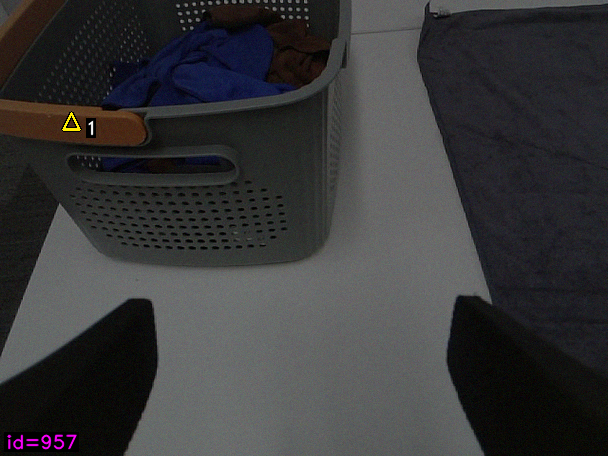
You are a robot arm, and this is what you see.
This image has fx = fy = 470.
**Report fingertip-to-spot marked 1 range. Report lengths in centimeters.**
23.7 centimetres

